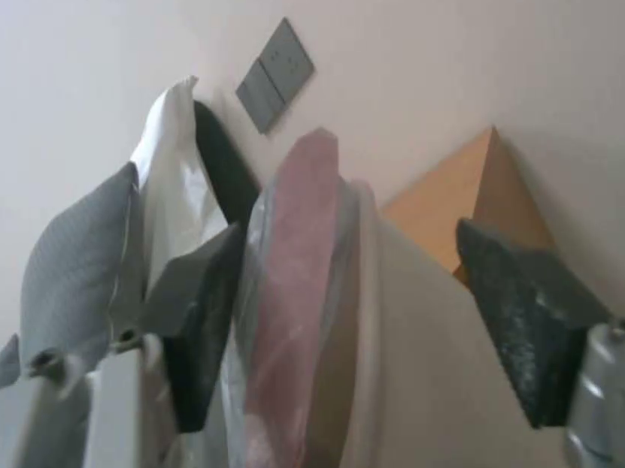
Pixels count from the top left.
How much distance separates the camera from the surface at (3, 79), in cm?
112.8 cm
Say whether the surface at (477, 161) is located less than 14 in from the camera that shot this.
No
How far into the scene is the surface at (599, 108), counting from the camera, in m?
0.513 m
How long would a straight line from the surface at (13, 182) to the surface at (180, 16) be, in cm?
99.0 cm
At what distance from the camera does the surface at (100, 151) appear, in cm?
106.3 cm
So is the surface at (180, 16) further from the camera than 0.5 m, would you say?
Yes
